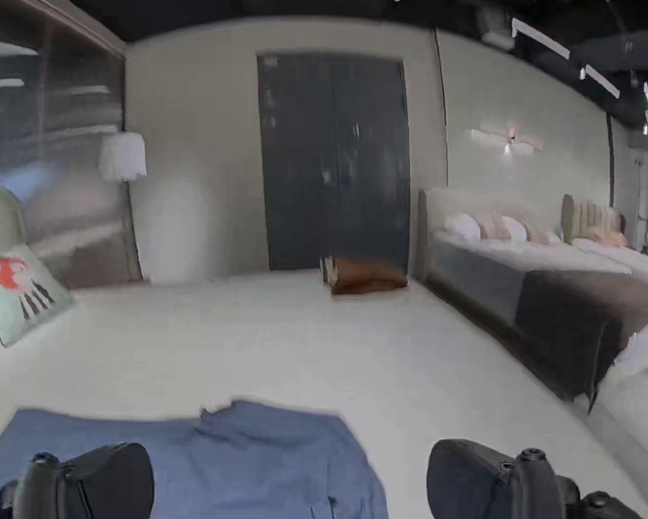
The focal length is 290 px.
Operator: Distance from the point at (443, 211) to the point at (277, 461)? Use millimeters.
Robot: About 2802mm
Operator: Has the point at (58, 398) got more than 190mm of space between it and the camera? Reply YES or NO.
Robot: YES
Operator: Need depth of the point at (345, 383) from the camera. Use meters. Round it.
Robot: About 0.48m
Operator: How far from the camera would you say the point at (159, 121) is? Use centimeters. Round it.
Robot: About 236cm
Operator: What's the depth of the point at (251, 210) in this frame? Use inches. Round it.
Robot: About 106in
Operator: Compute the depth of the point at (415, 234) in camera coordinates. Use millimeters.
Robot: About 2974mm
